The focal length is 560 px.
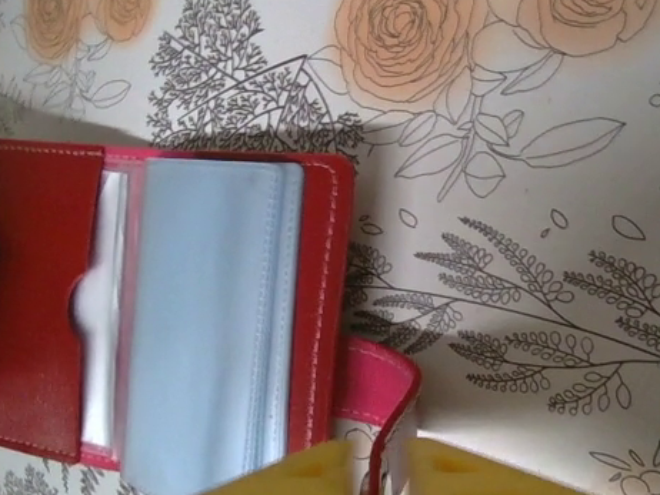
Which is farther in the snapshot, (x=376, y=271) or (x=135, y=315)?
(x=135, y=315)

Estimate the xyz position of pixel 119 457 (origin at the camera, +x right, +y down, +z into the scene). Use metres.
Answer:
(-0.064, 0.064, 0.174)

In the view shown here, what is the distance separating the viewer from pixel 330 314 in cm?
12.9

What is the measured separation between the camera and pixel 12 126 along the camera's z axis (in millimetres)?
229

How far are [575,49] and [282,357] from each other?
93 millimetres

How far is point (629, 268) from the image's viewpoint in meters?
0.103

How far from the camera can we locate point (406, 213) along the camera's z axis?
5.15 inches

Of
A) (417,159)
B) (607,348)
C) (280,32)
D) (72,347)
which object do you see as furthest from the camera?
(72,347)

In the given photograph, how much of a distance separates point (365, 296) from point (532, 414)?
4.7 cm

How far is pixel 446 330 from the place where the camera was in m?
0.125

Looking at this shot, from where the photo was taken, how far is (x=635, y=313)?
103mm

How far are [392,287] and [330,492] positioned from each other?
0.067 m

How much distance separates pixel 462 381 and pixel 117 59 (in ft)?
0.500

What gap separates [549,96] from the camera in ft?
0.366

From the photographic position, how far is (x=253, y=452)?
0.139 metres

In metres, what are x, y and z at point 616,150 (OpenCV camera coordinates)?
(0.056, -0.019, 0.104)

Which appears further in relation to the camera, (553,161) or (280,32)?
(280,32)

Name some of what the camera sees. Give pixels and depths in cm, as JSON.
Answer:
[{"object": "table", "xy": [599, 124], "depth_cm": 10.6}, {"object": "card holder", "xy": [27, 324], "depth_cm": 18.8}]
